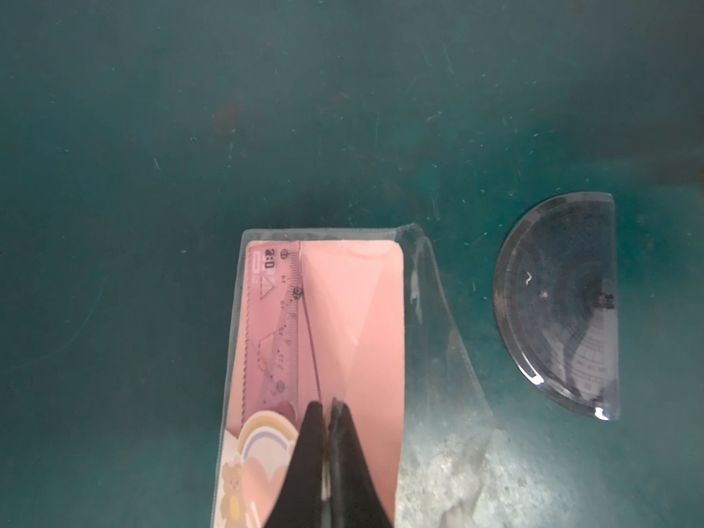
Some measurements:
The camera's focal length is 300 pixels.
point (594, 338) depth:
0.15 m
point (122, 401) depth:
0.13 m
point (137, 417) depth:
0.13 m
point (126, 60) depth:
0.14 m
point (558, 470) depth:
0.14 m
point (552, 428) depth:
0.14 m
